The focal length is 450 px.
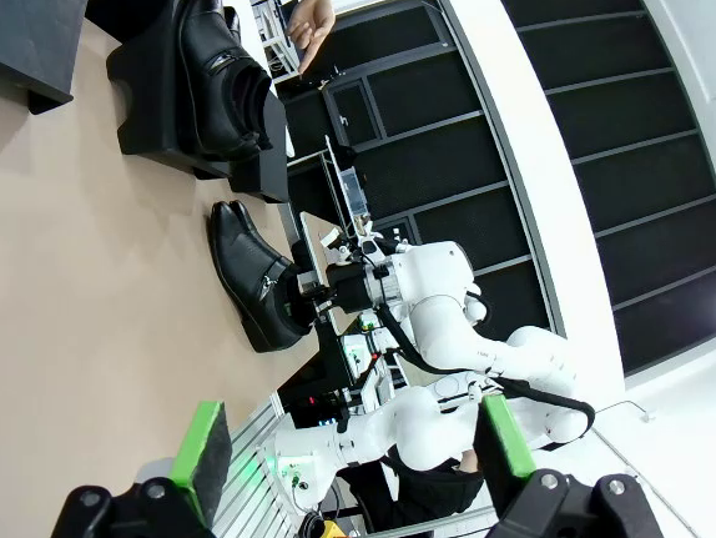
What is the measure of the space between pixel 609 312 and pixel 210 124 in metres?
4.803

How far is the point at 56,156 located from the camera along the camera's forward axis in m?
0.378

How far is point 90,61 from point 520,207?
15.913 feet

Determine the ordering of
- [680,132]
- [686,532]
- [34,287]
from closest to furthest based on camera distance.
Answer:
1. [34,287]
2. [686,532]
3. [680,132]

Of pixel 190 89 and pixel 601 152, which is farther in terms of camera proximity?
pixel 601 152

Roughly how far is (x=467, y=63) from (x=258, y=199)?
4.710 m

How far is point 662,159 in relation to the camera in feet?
14.140

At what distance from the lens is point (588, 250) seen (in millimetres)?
4379

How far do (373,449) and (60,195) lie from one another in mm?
808

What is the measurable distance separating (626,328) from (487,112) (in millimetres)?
2918

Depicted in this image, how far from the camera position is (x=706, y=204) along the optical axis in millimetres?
4223

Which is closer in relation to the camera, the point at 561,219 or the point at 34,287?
the point at 34,287

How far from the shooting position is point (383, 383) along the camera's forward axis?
279.7 cm

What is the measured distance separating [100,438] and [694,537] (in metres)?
3.346

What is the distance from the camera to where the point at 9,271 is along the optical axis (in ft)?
0.943

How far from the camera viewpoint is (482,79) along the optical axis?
4.695 metres

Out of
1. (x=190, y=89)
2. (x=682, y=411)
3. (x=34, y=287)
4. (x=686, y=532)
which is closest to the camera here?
(x=34, y=287)

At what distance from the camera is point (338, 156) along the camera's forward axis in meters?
5.330

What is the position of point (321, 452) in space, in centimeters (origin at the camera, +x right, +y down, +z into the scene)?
(-8.4, 41.8, 97.2)

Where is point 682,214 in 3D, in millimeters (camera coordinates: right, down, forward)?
(3779, -669, 4285)

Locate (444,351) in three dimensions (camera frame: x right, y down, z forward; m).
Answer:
(0.134, 0.127, 0.683)

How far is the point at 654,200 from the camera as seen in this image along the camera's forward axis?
4.338m

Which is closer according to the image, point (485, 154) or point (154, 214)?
point (154, 214)
